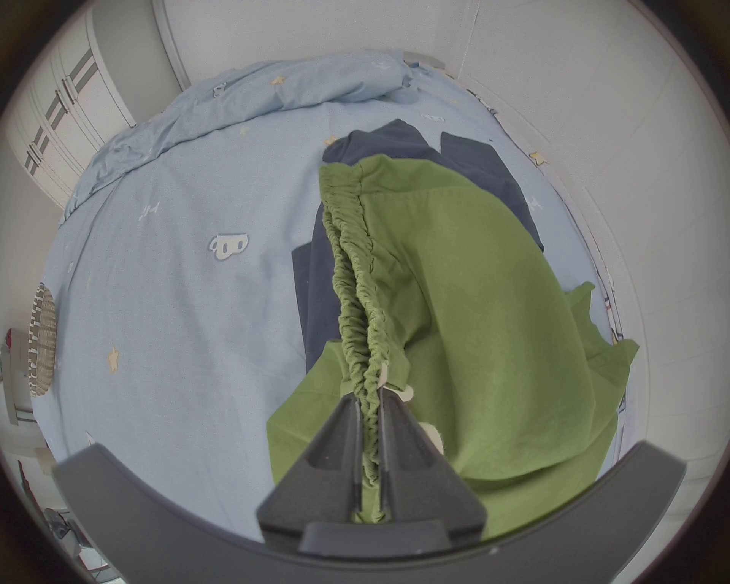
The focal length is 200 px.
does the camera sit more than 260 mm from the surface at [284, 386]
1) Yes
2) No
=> 2)
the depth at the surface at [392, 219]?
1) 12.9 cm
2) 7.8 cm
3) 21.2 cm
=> 1)
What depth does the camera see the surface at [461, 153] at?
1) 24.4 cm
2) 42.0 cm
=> 1)
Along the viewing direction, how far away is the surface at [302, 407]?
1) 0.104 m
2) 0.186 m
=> 1)
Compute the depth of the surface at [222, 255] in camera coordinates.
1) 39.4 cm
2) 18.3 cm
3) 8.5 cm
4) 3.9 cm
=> 2)
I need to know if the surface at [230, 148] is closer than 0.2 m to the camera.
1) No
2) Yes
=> 1)
